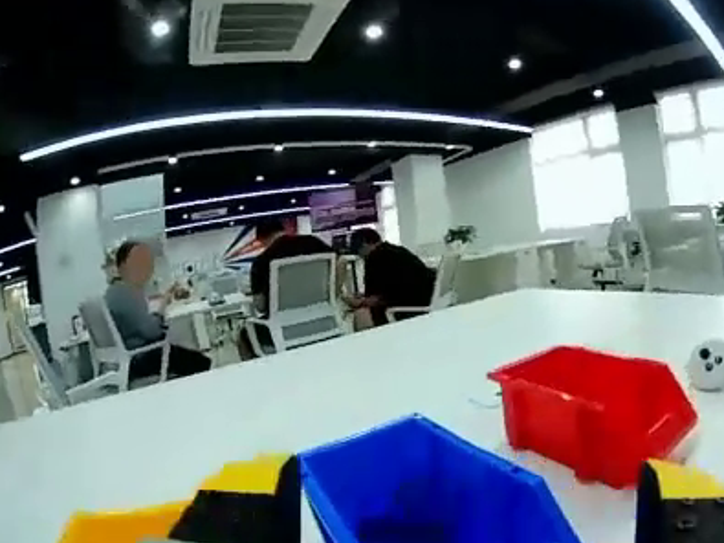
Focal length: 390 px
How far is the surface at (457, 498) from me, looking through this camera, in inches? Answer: 9.4 in
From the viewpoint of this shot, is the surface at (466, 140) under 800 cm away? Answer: yes
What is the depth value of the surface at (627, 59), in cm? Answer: 294.1 cm
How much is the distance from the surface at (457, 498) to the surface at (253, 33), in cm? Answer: 259.9 cm
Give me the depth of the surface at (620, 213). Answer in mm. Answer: 4031 mm
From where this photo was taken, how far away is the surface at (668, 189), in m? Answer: 3.413 m
